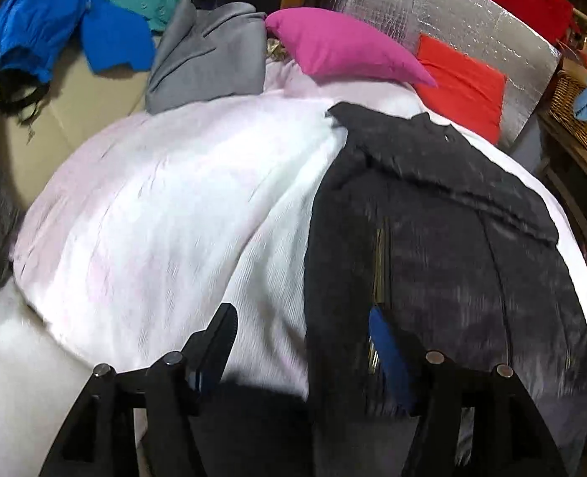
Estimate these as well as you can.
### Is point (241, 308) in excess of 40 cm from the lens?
no

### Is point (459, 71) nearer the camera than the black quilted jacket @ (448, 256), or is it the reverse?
The black quilted jacket @ (448, 256) is nearer.

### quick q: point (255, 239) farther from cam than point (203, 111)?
no

